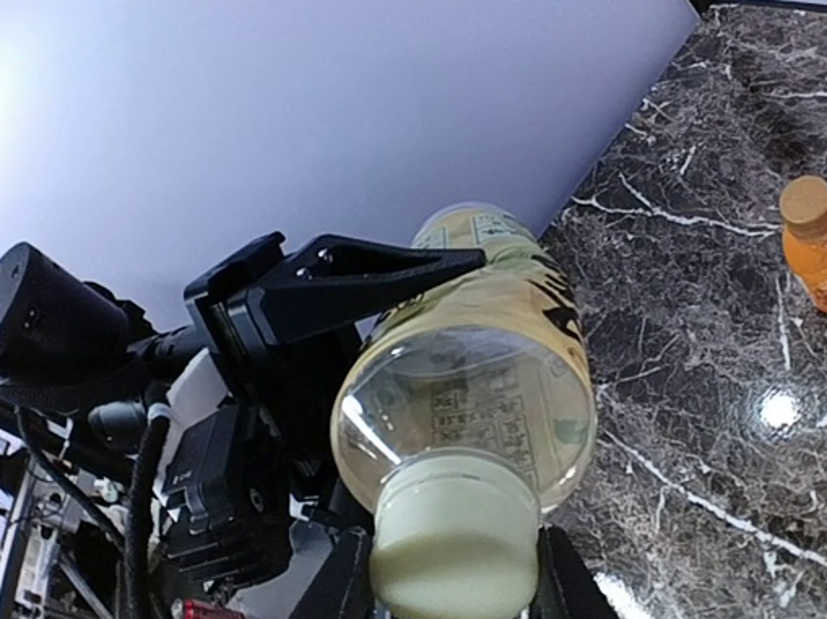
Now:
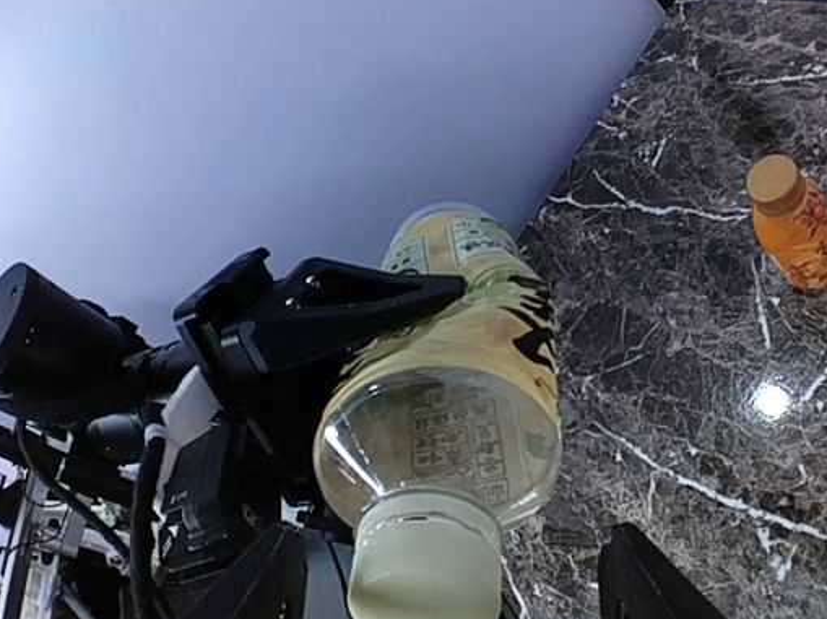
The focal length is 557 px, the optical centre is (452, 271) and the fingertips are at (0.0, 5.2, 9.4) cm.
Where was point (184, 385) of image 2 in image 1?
[191, 367]
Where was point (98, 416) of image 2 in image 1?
[100, 404]
